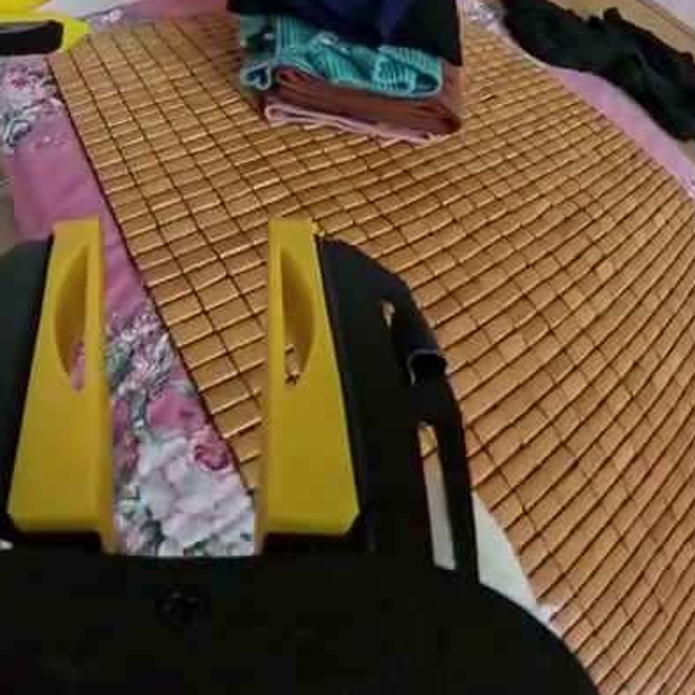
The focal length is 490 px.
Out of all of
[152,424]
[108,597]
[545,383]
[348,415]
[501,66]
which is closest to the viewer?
[108,597]

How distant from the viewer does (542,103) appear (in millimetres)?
744

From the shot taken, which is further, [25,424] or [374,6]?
[374,6]

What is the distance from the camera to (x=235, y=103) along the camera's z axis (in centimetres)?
57.5

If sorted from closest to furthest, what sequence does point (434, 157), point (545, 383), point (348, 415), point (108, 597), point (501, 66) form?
point (108, 597) → point (348, 415) → point (545, 383) → point (434, 157) → point (501, 66)

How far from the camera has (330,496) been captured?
7.1 centimetres

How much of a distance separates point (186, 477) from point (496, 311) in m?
0.333

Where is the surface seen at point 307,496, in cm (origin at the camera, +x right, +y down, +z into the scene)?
(-0.5, 2.1, 7.0)

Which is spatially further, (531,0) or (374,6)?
(531,0)

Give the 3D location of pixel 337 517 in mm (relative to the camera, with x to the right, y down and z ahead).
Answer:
(0, 24, 69)

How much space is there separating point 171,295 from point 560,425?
38.3 centimetres

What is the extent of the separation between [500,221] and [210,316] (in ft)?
1.172

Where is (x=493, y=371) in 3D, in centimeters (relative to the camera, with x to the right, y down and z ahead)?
(13.6, 2.5, 47.1)

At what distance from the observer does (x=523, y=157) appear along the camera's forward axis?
65.1 cm

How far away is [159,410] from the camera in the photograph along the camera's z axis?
1.251 ft

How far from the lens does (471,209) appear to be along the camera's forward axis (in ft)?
1.877

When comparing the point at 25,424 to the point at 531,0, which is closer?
the point at 25,424

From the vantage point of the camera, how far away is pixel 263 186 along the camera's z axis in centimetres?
51.6

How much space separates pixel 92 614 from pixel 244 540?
1.082ft

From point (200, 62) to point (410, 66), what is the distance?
12.74 inches

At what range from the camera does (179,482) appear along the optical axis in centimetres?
36.2

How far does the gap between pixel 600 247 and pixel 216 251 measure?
0.473 metres

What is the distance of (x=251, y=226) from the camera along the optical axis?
48.5 centimetres
